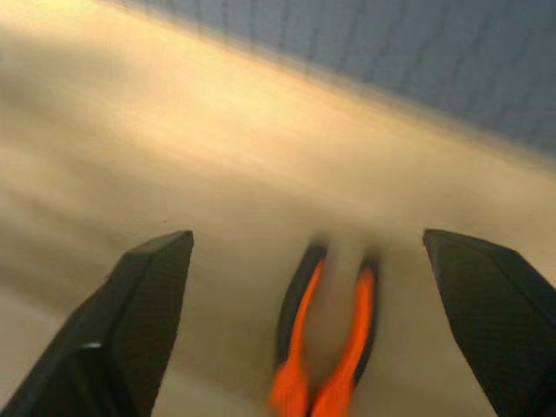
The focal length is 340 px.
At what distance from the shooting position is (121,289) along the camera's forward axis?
0.216 ft

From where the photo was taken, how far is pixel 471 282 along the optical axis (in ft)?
0.26

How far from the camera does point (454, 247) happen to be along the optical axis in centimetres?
8.6

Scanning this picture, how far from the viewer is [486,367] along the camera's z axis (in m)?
0.07

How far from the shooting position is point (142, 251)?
75 millimetres

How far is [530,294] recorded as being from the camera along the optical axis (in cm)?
6.4

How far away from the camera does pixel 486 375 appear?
7.5cm

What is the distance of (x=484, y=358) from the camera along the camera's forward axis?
0.07 m

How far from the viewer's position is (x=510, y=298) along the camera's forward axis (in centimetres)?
6.7
